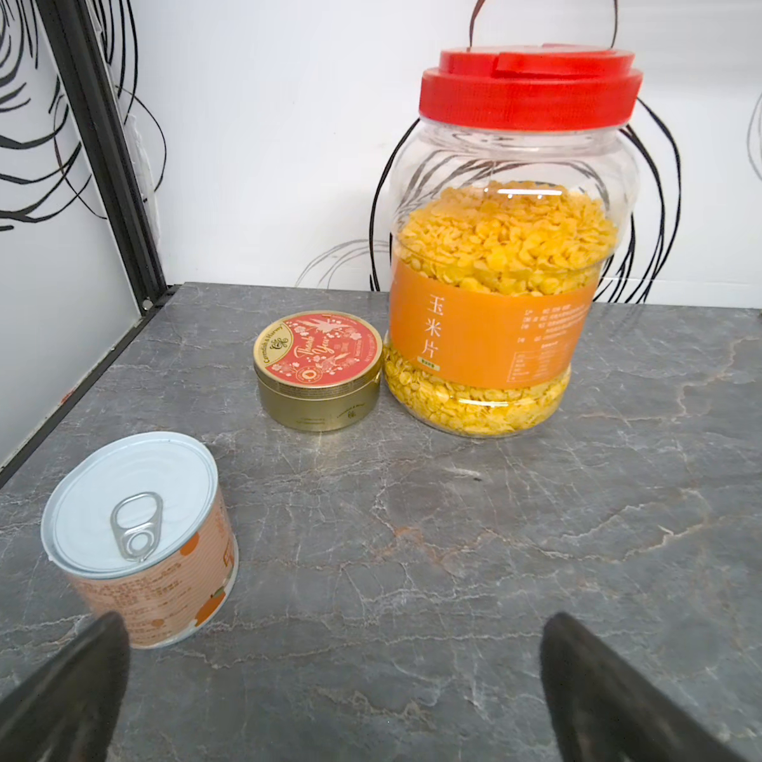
Input: Can you see if the can @ 140,528 is left of the fingertips? True or false?
Output: True.
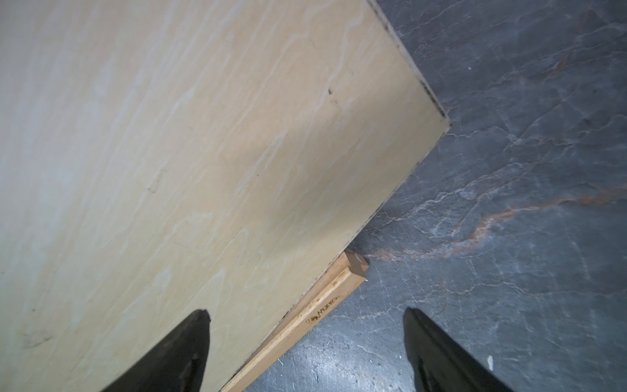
Input: Can you see if the logo-marked ledge @ 342,282 is left of the fingertips? True or false?
Output: False.
